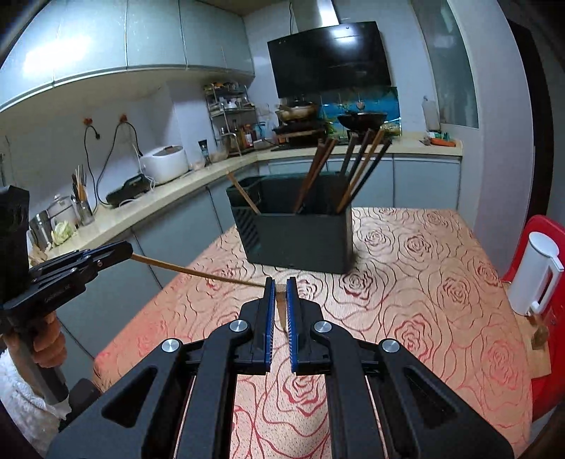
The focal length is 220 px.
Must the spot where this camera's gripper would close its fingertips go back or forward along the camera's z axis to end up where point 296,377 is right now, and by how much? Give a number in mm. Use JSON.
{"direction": "forward", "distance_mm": 86}

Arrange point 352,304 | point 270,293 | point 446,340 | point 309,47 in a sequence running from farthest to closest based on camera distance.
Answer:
point 309,47, point 352,304, point 446,340, point 270,293

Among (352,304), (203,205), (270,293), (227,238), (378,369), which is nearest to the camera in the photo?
(378,369)

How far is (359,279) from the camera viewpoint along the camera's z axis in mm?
347

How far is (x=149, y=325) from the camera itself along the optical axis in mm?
320

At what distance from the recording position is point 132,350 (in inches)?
10.43

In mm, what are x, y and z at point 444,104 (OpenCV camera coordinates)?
(1039, -810, 908)

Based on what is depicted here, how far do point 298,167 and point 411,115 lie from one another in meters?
0.959

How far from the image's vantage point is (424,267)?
0.326 meters

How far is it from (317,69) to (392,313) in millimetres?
1587

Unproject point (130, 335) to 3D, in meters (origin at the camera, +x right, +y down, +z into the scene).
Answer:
(-0.275, 0.191, 0.294)

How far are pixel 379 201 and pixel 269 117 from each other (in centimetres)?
117.4

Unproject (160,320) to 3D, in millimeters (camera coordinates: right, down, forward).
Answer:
(-221, 161, 331)

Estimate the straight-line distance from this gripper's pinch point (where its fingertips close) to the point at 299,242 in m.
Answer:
0.243

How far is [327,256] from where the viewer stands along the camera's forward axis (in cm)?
36.1

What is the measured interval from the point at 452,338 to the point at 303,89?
1.649m

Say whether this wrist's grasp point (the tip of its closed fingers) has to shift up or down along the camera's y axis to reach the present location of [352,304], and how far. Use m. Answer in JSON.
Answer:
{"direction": "down", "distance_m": 0.072}

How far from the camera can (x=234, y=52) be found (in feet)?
4.082

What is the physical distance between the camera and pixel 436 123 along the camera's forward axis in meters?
1.048

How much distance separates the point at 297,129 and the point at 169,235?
3.173 feet

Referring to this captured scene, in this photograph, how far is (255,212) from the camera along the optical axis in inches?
14.87

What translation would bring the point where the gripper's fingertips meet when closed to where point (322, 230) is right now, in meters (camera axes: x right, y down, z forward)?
(0.064, -0.039, 0.208)

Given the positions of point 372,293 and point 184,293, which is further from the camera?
point 184,293

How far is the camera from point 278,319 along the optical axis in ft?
1.002

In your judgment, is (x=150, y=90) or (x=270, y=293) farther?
(x=150, y=90)

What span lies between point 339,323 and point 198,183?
85.4cm

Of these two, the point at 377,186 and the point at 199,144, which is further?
the point at 199,144
